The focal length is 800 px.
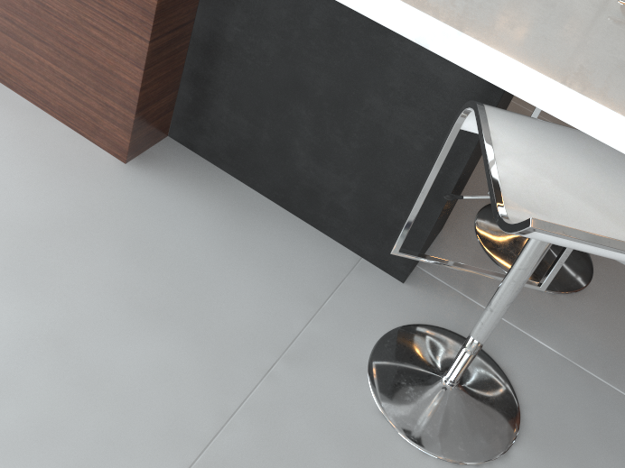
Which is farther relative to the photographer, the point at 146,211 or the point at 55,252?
the point at 146,211

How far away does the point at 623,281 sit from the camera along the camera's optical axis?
227 centimetres

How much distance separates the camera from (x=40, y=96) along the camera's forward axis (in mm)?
2051

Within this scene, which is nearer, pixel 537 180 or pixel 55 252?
pixel 537 180

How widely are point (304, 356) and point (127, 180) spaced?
0.63 m

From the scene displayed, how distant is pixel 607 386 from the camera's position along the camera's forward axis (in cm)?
196

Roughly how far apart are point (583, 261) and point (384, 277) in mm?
640

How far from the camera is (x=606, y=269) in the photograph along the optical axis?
90.2 inches

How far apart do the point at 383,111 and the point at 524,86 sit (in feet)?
1.51

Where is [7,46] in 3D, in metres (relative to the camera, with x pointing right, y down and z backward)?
(-0.79, -0.49, -2.02)

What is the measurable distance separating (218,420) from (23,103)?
40.7 inches

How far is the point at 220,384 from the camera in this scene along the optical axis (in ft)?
5.40

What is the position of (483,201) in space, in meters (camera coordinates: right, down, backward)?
(0.50, -0.10, -2.36)

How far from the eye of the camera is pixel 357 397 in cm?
172

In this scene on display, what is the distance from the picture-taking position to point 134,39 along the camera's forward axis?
5.88 feet

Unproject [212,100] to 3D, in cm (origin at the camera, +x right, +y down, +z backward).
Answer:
(-25, -34, -201)

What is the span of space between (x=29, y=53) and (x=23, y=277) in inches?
25.2

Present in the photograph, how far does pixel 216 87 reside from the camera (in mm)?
1978

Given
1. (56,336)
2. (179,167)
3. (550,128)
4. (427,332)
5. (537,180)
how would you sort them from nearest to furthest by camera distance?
1. (537,180)
2. (550,128)
3. (56,336)
4. (427,332)
5. (179,167)

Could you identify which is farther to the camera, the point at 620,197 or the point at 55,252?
the point at 55,252

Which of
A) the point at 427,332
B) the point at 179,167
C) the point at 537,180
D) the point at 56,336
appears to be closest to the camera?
the point at 537,180

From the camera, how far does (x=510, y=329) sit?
6.57 feet

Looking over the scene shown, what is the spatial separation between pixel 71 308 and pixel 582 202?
40.2 inches
